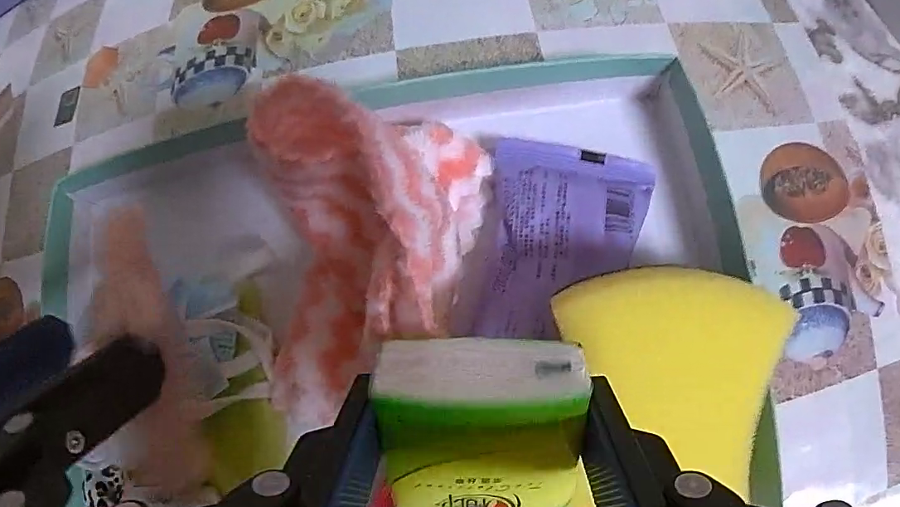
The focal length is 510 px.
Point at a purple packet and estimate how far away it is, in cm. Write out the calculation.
Position in the image: (570, 205)
Edges: (492, 237), (632, 254)
Span in the image = √((632 − 492)² + (254 − 237)²) = 141 px
True span ≈ 5.0 cm
Depth = focal length × true span ÷ span in the image = 510 × 5.0 ÷ 141 = 18.1 cm
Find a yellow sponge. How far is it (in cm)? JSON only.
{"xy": [684, 343], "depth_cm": 13.3}
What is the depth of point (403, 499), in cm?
10.8
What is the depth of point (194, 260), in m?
0.197
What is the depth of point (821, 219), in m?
0.193
